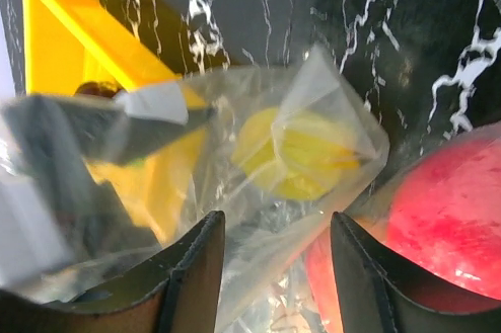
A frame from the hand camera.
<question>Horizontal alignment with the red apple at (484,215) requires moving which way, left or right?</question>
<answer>It's right for the red apple at (484,215).</answer>
